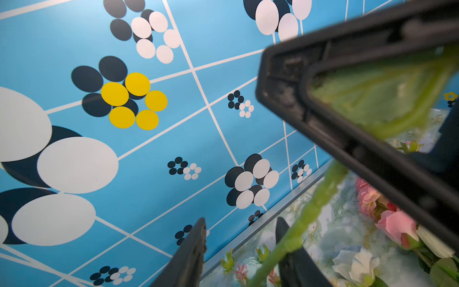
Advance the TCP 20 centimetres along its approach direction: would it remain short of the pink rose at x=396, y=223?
no

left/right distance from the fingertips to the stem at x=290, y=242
right by 2.4 centimetres

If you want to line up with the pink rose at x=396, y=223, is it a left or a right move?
right

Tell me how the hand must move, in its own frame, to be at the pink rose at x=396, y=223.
right by 29.9 centimetres, down by 18.9 centimetres and forward by 13.6 centimetres

